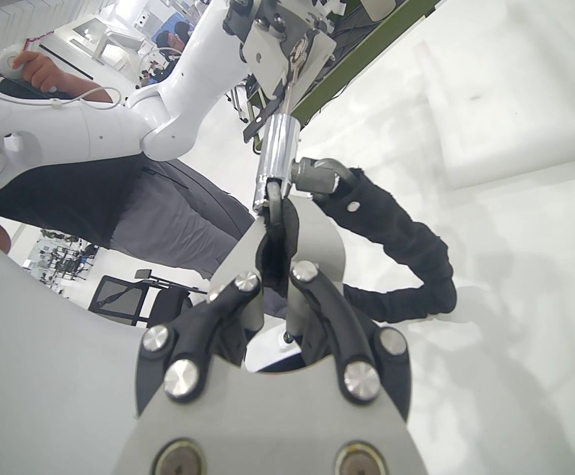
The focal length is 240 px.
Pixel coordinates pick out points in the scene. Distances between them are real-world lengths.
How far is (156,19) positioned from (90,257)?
5079 mm

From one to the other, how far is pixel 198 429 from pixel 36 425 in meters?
0.252

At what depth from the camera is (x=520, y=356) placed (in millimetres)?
217

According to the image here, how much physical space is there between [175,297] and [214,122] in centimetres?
307.6

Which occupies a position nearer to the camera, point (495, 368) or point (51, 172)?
point (495, 368)

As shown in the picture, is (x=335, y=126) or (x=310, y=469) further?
(x=335, y=126)

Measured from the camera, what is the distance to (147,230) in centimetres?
71.2

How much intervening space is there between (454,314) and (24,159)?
570 mm

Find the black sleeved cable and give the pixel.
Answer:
[395, 234]

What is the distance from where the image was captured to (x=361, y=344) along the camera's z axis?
2.67 inches

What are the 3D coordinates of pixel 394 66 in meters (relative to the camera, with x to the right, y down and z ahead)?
(0.211, -0.334, 0.441)

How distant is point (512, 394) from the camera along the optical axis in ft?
0.697

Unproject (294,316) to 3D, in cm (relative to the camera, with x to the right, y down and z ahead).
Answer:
(0.3, 2.9, 9.0)

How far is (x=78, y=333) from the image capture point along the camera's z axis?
237 millimetres

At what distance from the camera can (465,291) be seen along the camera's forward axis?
0.263 metres

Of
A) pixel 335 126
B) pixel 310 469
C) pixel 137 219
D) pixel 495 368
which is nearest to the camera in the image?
pixel 310 469

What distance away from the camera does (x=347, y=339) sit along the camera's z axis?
2.70 inches

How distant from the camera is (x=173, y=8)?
3.912 meters
